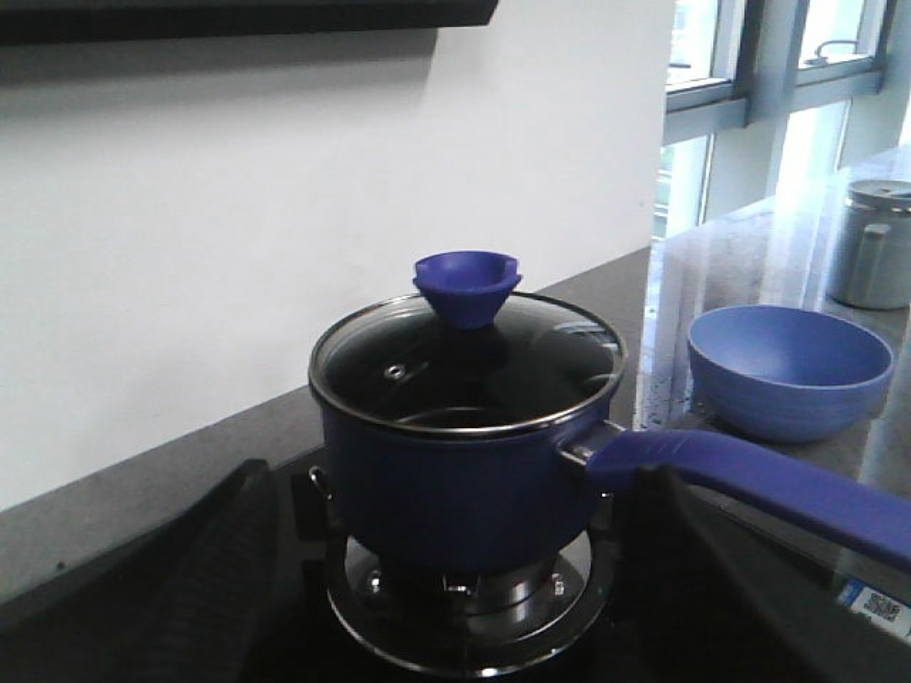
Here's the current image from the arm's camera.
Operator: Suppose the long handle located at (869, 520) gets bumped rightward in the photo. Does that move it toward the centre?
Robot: No.
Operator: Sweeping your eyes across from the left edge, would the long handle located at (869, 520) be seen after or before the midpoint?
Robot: After.
